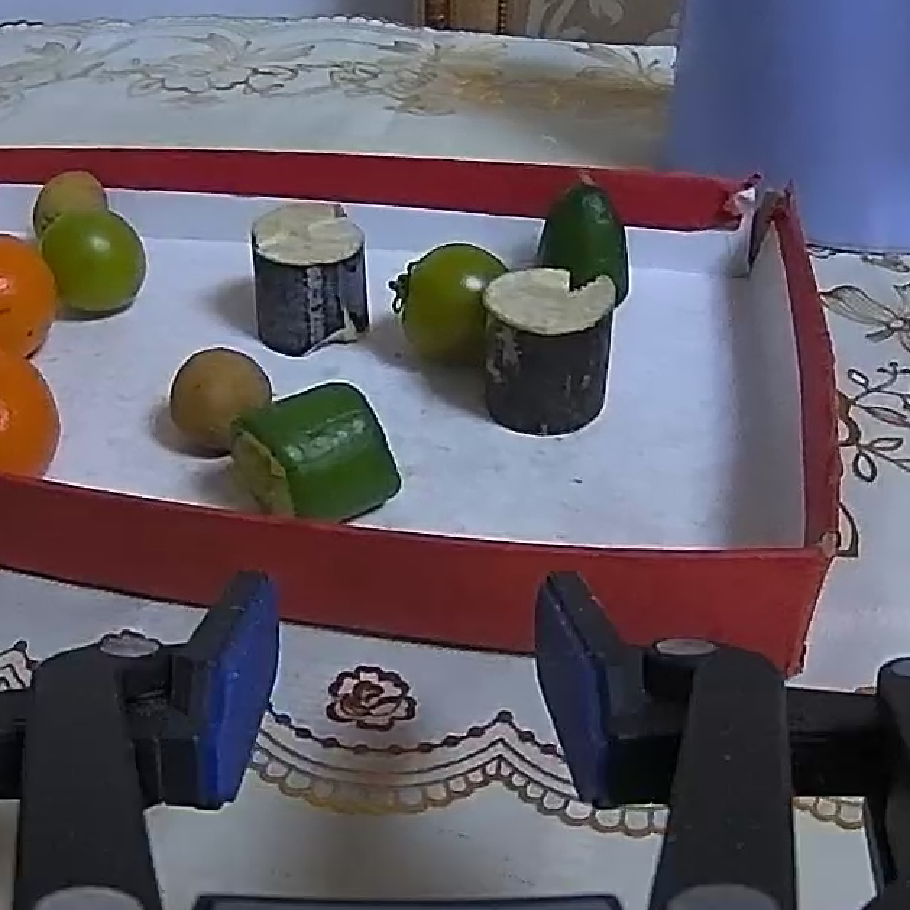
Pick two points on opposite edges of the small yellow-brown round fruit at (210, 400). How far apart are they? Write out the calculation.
Real size ≈ 2.6 cm
Edge pixels: (182, 433), (249, 357)
Size in pixels = √((249 − 182)² + (433 − 357)²) = 101 px
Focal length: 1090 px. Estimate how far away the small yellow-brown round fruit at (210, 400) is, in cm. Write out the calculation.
Distance from the camera = focal length × real size ÷ size in pixels = 1090 × 2.6 ÷ 101 = 28.1 cm
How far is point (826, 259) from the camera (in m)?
0.385
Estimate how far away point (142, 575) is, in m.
0.227
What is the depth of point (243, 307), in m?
0.350
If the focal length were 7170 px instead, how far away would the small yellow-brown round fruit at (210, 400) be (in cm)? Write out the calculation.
Distance from the camera = focal length × real size ÷ size in pixels = 7170 × 2.6 ÷ 101 = 184.6 cm
